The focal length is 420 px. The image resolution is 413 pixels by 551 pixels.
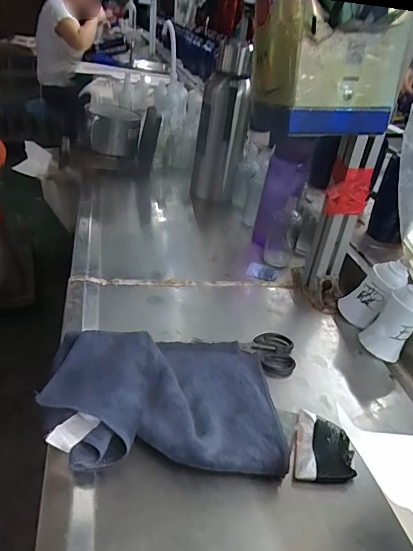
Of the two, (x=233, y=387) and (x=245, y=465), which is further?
(x=233, y=387)

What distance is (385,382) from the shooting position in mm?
559

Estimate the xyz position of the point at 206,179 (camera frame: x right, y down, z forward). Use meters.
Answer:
(0.001, -0.216, 0.949)

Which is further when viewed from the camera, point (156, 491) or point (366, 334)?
point (366, 334)

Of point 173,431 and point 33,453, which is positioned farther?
point 33,453

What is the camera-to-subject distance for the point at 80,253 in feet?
2.768

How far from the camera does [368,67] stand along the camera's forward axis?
480mm

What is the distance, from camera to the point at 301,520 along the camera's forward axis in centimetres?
37.5

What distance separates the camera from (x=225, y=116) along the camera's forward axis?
2.807 ft

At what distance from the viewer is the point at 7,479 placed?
976 mm

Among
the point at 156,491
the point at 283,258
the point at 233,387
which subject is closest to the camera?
the point at 156,491

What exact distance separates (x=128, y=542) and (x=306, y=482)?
0.567 ft

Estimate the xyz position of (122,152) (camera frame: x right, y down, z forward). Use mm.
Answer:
(-208, -305, 1047)

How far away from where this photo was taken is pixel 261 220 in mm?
825

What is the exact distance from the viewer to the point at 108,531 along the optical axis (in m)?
0.338

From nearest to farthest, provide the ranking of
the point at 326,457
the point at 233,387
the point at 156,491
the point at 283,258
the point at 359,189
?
the point at 156,491 → the point at 326,457 → the point at 233,387 → the point at 359,189 → the point at 283,258

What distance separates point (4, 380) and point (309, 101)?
3.581 ft

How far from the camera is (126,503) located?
36.0 cm

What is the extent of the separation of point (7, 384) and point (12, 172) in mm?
1148

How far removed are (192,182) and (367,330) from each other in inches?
20.70

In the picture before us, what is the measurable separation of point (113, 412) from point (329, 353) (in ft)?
1.077

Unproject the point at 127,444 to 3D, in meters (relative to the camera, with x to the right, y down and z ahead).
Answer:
(-0.072, 0.154, 0.386)

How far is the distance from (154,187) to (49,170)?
99.0 cm
